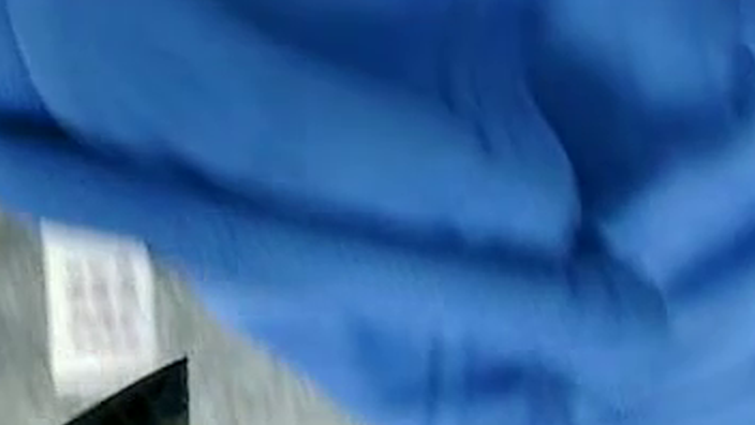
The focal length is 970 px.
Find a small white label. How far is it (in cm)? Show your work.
Pixel: (93, 299)
Endpoints: (48, 312), (155, 300)
Span in pixels = sqrt((155 - 48)**2 + (312 - 300)**2) = 108 px
Physical span ~ 1.8 cm
Depth = focal length * physical span / span in pixels = 970 * 1.8 / 108 = 16.2 cm
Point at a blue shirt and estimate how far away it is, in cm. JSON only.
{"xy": [410, 54], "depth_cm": 13.9}
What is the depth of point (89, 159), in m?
0.12
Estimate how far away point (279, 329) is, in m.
0.16
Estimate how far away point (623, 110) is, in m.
0.15
